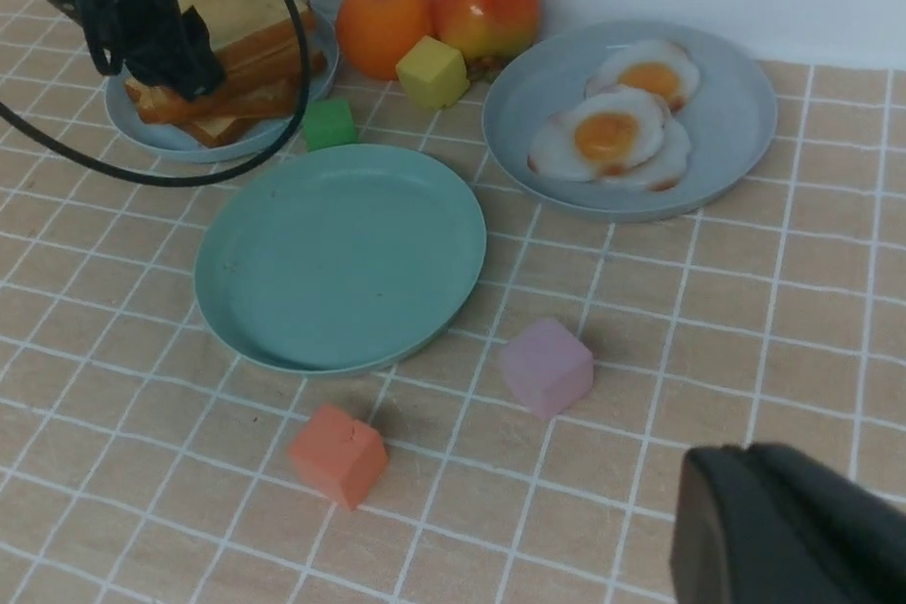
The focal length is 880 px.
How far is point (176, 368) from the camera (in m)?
0.541
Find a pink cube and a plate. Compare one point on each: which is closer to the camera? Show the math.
Pink cube: at (544, 360), depth ~ 46.0 cm
Plate: at (340, 260), depth ~ 56.8 cm
Compare the depths: 46.0 < 56.8
Closer to the camera: pink cube
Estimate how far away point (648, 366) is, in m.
0.486
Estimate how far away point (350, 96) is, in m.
0.675
